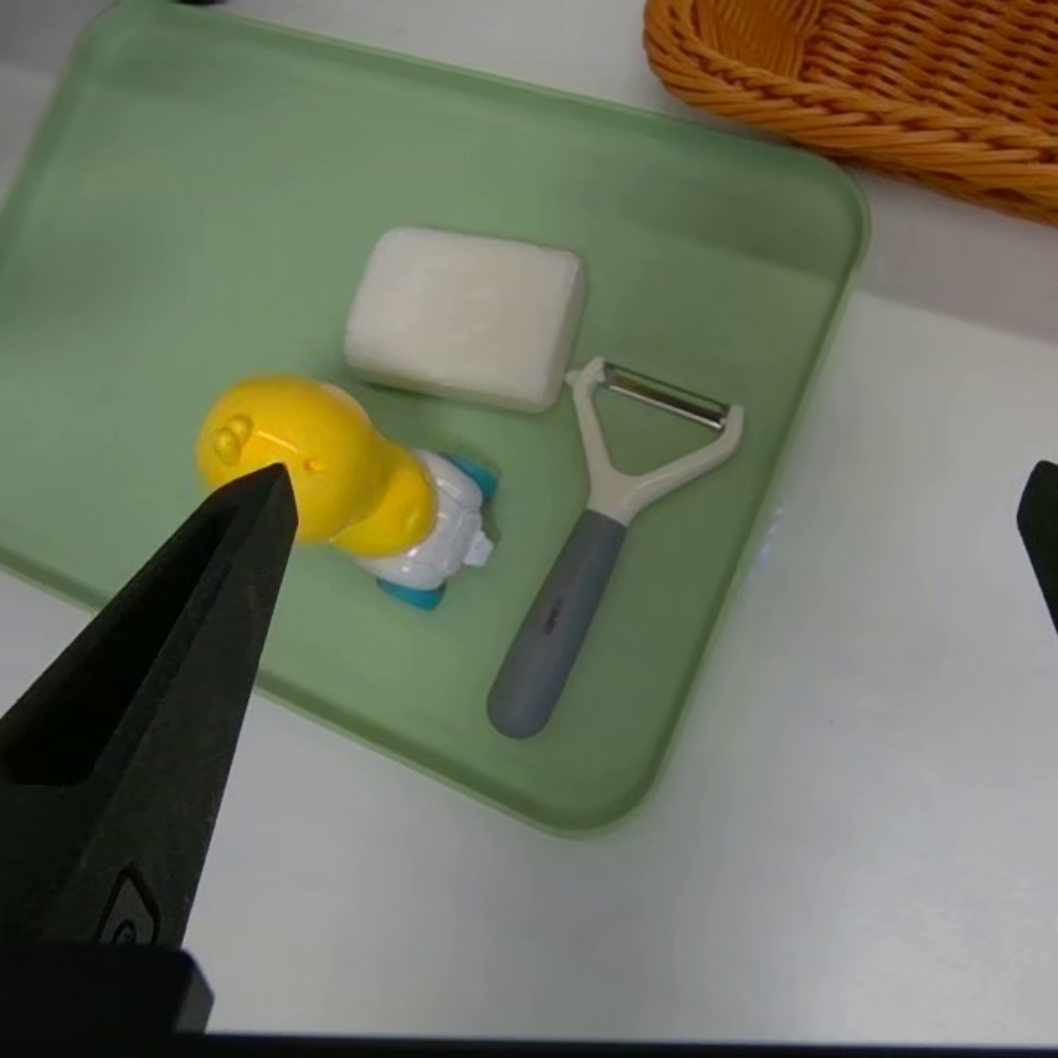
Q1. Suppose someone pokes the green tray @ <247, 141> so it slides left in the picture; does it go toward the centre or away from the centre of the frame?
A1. Away from the centre.

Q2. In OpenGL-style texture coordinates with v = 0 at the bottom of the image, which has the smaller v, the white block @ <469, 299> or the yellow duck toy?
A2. The yellow duck toy.

